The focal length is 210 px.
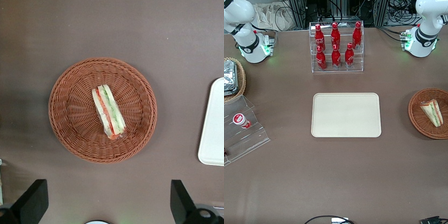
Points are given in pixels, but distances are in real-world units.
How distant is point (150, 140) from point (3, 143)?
1.504ft

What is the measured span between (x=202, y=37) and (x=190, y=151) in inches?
12.98

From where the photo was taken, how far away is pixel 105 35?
0.572 metres

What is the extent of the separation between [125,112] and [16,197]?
48.0 centimetres

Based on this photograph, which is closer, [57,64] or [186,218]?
[186,218]

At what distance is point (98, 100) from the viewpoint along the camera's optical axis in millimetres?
550

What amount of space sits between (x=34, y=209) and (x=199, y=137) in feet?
1.878

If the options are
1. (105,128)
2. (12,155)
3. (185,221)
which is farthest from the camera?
(12,155)

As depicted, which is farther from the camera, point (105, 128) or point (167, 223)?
point (167, 223)

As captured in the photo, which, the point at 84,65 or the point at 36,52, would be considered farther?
the point at 36,52

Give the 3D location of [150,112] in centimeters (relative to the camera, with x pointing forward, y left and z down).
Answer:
(55.8, -10.4, 0.1)

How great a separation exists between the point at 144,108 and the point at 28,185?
0.463 metres

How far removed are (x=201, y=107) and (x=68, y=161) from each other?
438 mm

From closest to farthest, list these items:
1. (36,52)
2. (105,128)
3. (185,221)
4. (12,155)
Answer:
(185,221) → (105,128) → (36,52) → (12,155)

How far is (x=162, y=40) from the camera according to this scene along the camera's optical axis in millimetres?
559

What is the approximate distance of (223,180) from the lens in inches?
25.03

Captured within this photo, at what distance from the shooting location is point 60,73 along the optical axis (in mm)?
610

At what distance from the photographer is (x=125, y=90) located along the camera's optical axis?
588mm

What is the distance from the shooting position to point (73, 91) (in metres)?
0.607

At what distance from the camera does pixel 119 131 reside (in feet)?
1.639

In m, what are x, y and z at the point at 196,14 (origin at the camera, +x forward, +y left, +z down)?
(0.534, -0.219, -0.254)

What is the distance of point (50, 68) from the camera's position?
0.609 metres

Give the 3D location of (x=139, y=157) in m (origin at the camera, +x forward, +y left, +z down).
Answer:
(0.646, -0.087, 0.142)
